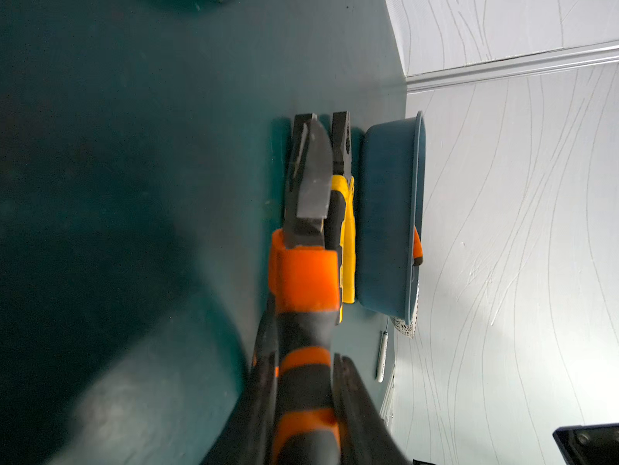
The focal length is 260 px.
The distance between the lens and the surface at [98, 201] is 74mm.
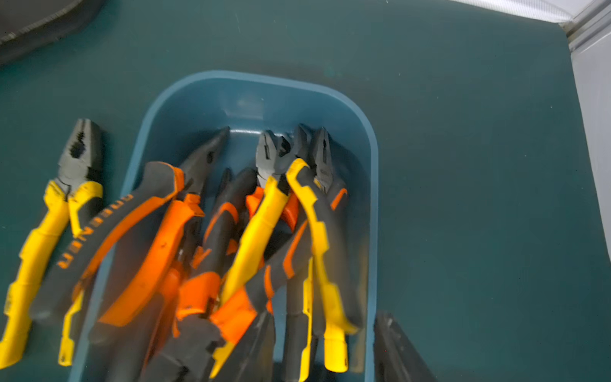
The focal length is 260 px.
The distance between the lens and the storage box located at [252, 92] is 212mm.
